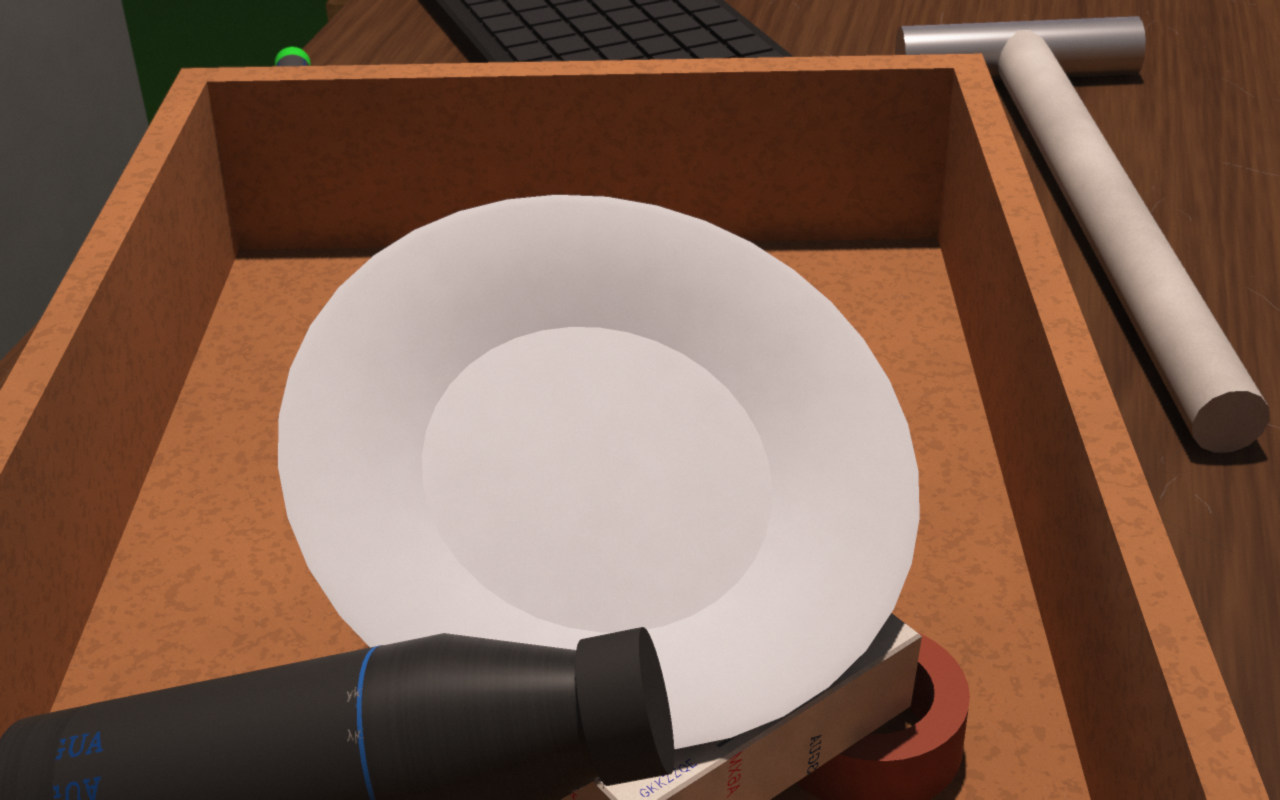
How far does the hammer near (x=1113, y=206) lie from the point of view of this shot in centimetres? Roughly is fine. Format: JSON
Answer:
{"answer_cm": 62}
Compared with the plate near (x=603, y=452), is the spot at pixel (x=265, y=189) farther from the camera? Format: JSON
Answer:
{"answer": true}
The bottle near (x=367, y=728): less than 76 centimeters from camera? Format: JSON
Answer:
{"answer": true}
Who's closer to the camera, the spot at pixel (x=984, y=614) or the spot at pixel (x=707, y=670)? Format: JSON
Answer:
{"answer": "spot at pixel (x=707, y=670)"}
Depth ordering question: the spot at pixel (x=152, y=693) in front of the spot at pixel (x=386, y=218) relative to the camera? Format: JSON
Answer:
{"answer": true}
400 centimeters: is the spot at pixel (x=281, y=42) farther than that from the camera? Format: JSON
Answer:
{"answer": false}
How far apart, point to point, are the hammer near (x=1113, y=206) and the bottle near (x=367, y=728) in centimetres? Roughly is fine. Format: JSON
Answer:
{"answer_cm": 40}
Estimate the real-world distance between the plate near (x=603, y=452) and the spot at pixel (x=265, y=189). Answer in centimetres. Roughly is fine. Format: JSON
Answer:
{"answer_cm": 27}
